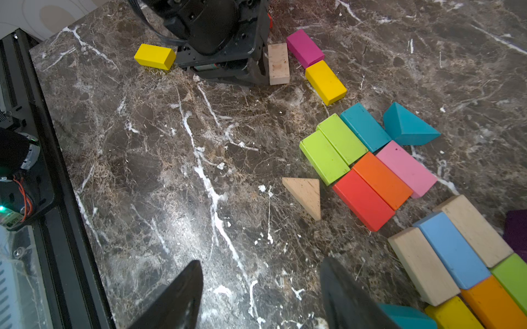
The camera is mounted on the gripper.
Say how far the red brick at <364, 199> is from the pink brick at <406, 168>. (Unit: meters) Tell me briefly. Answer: roughly 0.059 meters
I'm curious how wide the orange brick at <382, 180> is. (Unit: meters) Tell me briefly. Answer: Something like 0.029 meters.
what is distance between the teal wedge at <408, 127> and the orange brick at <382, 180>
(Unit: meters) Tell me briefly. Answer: About 0.063 meters, straight-line.
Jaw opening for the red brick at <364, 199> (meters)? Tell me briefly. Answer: Approximately 0.032 meters.
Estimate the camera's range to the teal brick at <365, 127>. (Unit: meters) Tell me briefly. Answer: Maybe 0.228 meters.
